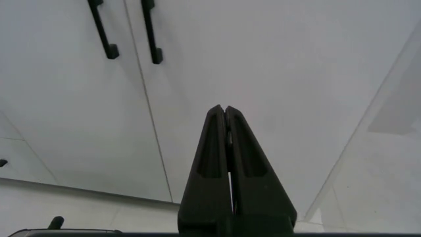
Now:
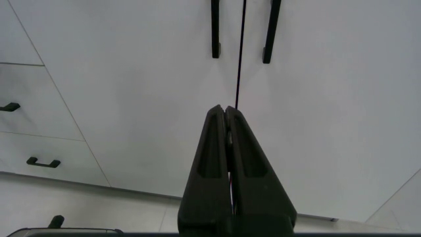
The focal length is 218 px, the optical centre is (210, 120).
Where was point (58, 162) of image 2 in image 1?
[5, 161]
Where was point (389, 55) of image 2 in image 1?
[271, 54]
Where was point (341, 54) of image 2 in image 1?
[227, 54]
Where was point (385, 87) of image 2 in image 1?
[278, 86]
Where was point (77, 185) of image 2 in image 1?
[35, 184]
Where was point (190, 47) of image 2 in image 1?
[89, 47]
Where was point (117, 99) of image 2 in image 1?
[40, 98]
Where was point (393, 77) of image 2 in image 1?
[282, 76]
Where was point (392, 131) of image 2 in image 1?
[299, 130]
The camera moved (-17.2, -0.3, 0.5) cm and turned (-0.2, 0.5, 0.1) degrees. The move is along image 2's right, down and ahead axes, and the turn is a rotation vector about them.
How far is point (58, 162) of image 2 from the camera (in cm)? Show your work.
In image 1: (5, 161)
Lens distortion: small
Without the rotation = (5, 161) rotated by (0.2, -0.5, -0.1) degrees = (2, 161)
Shift in x = 2 − 58 = -56 px
Pixels from centre = 2 − 210 = -208 px
Depth = (focal length × move right − pixels from centre × move ahead) / shift = (218 × (-17.2) − (-208) × 0.5) / (-56) = (-3749.6 − (-104)) / (-56) = -3645.6 / (-56) = 65.1 cm
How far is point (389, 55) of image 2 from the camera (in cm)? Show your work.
In image 1: (271, 54)
Lens distortion: small
Without the rotation = (271, 54) rotated by (0.2, -0.5, -0.1) degrees = (269, 53)
Shift in x = 269 − 389 = -120 px
Pixels from centre = 269 − 210 = 59 px
Depth = (focal length × move right − pixels from centre × move ahead) / shift = (218 × (-17.2) − 59 × 0.5) / (-120) = (-3749.6 − 29.5) / (-120) = -3779.1 / (-120) = 31.5 cm
